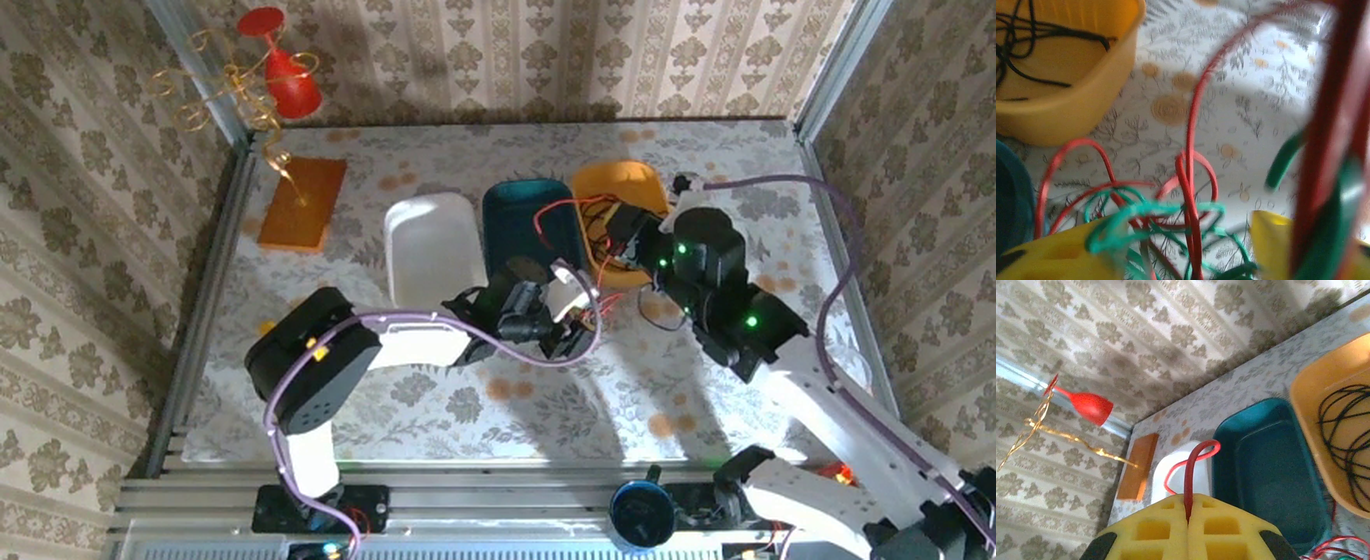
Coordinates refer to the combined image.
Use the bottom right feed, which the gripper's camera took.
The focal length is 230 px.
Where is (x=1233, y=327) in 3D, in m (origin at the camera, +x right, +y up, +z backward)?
(0.114, 0.219, -0.538)

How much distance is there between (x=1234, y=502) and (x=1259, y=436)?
135 millimetres

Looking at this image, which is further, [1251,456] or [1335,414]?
[1251,456]

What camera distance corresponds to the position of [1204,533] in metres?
0.063

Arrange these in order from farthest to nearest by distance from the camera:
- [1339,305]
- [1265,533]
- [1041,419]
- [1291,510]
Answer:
1. [1041,419]
2. [1339,305]
3. [1291,510]
4. [1265,533]

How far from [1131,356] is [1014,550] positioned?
2.001ft

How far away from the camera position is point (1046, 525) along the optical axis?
66.6cm

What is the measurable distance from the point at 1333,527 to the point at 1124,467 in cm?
64.6

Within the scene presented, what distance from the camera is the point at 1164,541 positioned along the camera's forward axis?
0.197ft

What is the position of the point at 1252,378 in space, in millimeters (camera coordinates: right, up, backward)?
(164, 100, -548)

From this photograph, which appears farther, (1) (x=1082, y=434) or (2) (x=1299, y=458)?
(1) (x=1082, y=434)

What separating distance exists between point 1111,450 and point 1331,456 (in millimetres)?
765

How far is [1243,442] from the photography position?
0.470 metres

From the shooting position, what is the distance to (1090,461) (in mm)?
826

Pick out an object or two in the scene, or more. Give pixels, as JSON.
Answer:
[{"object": "red cable", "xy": [1195, 455]}]

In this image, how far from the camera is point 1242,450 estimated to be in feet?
1.515

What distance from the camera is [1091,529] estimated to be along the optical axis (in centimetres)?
74.8

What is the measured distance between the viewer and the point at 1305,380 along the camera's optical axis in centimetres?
37.6
